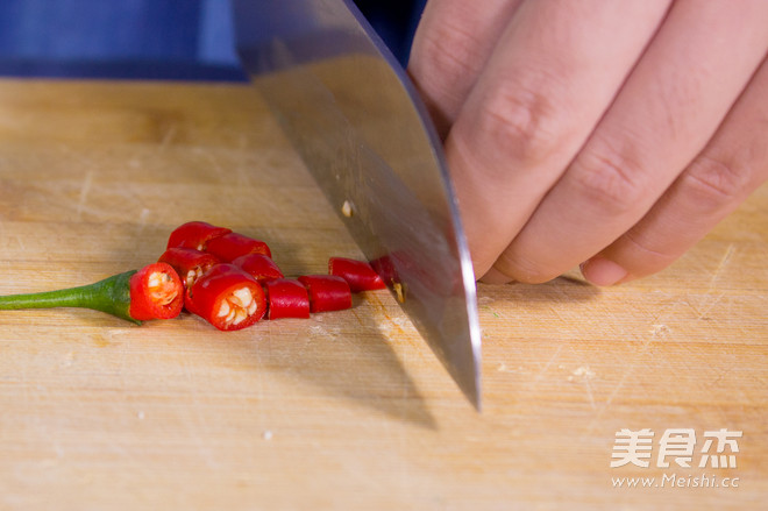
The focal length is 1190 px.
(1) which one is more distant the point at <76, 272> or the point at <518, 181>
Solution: the point at <76, 272>
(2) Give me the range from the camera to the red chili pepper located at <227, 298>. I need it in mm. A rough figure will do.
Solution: 242 mm
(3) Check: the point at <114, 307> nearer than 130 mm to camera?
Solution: no
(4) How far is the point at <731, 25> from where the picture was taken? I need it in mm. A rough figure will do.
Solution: 215 mm
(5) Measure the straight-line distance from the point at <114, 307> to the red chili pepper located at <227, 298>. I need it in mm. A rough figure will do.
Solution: 24 mm
